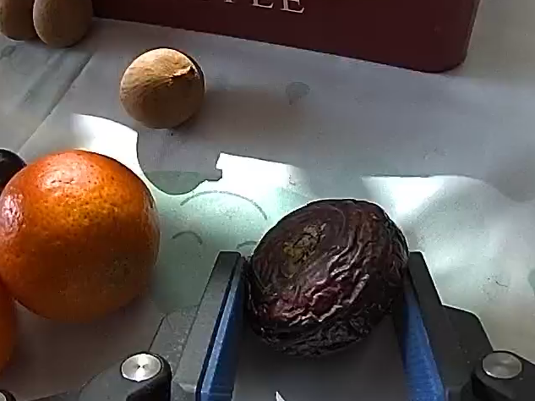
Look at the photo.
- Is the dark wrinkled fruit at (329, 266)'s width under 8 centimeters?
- Yes.
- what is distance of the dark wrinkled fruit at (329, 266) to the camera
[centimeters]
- 10.3 centimeters.
